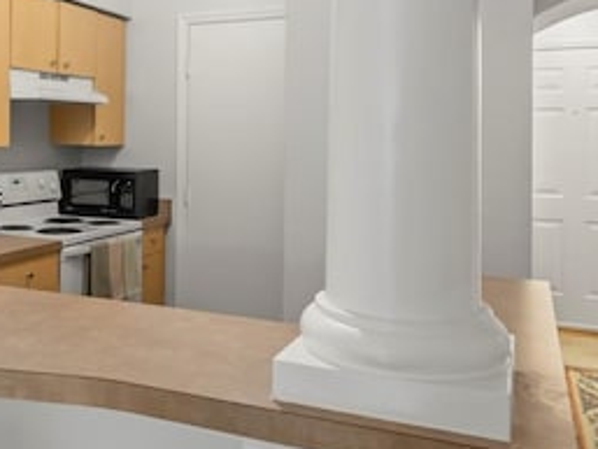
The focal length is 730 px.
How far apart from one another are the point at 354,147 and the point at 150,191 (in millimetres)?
3371

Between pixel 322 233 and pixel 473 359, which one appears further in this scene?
pixel 322 233

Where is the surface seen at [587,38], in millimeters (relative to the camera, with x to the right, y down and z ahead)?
(2008, -1348, 5488)

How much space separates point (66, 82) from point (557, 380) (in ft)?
10.6

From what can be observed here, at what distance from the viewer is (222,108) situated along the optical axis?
13.8 feet

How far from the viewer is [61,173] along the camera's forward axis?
4269 millimetres

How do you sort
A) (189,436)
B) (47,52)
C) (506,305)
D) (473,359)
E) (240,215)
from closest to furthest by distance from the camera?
(473,359) < (189,436) < (506,305) < (47,52) < (240,215)

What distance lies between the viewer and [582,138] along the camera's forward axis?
5565 millimetres

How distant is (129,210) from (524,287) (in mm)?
2563

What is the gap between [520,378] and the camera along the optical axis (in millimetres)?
1114

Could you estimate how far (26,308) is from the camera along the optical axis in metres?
1.30

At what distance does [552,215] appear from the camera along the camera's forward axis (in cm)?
568

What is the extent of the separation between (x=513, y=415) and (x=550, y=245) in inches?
197

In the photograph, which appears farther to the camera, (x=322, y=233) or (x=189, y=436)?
(x=322, y=233)

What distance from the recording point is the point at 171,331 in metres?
1.21

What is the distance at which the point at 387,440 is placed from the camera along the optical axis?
2.91ft

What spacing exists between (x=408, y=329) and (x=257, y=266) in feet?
10.9

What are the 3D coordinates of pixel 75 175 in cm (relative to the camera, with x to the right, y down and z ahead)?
(-133, -29, 418)

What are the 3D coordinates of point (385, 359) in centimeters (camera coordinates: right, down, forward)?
(10, 16, 93)

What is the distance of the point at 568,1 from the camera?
13.8 ft

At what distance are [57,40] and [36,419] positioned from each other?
9.52 feet

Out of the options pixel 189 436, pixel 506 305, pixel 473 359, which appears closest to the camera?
pixel 473 359

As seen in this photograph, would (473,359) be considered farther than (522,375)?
No
